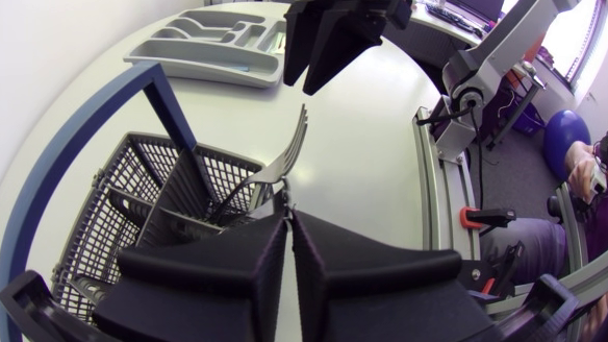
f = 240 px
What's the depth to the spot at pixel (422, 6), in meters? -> The camera is 1.100 meters from the spot at pixel (422, 6).
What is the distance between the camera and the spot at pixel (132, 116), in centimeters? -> That's 34.4 centimeters.
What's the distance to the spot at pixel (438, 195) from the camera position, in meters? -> Roughly 0.284 meters from the viewpoint.
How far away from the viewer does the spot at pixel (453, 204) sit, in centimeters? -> Somewhere near 27.8 centimeters.
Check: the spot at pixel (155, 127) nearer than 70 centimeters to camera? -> yep
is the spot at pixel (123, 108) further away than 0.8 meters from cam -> nope
